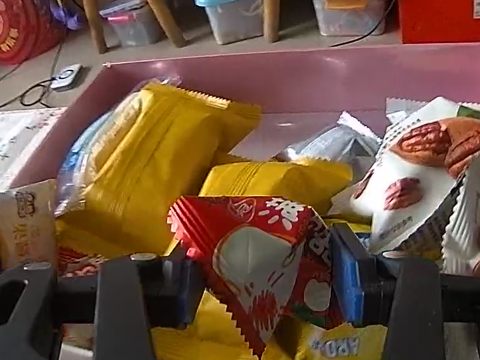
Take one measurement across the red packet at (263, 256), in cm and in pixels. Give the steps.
Real size: about 3.3 cm
Edge pixels: (212, 292), (319, 218)
Size in pixels = sqrt((319 - 212)^2 + (292 - 218)^2) = 130 px
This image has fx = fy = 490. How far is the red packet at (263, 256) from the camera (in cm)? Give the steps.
Distance from the camera = focal length * real size / size in pixels = 490 * 3.3 / 130 = 12.4 cm
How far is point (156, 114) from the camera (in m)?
0.239
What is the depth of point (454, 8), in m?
0.885
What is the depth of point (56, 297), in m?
0.083
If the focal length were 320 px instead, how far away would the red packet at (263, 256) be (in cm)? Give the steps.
Distance from the camera = focal length * real size / size in pixels = 320 * 3.3 / 130 = 8.1 cm
